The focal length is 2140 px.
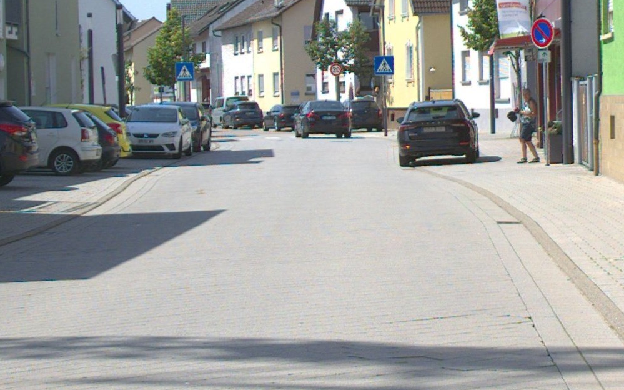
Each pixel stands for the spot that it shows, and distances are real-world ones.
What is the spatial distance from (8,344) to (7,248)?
1024cm

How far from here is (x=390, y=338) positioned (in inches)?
526

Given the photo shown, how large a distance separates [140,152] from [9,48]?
569 centimetres

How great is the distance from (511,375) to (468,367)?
1.33 ft

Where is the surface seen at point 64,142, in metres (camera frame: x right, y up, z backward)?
(-5.26, 1.10, -45.61)

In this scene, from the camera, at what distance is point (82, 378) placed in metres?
11.4

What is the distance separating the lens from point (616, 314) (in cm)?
1480

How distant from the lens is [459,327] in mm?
14109

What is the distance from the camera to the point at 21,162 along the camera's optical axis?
37.9 metres

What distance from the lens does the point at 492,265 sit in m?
19.1

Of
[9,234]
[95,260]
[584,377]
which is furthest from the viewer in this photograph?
[9,234]

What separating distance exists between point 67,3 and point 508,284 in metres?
46.4

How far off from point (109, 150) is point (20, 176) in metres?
6.59

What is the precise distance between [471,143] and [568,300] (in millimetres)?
32425

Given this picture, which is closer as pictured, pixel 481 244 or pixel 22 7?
pixel 481 244

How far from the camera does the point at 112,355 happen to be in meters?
12.3

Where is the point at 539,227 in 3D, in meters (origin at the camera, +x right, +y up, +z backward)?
(2.68, -0.37, -25.12)

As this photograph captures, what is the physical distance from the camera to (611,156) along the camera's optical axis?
39.6 metres

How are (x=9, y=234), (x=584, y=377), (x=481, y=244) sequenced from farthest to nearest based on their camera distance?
(x=9, y=234) > (x=481, y=244) > (x=584, y=377)

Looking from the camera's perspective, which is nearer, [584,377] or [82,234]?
[584,377]

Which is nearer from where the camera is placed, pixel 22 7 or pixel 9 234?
pixel 9 234

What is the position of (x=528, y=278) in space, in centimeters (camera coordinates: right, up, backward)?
(180, -69, -1778)

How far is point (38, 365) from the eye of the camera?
474 inches
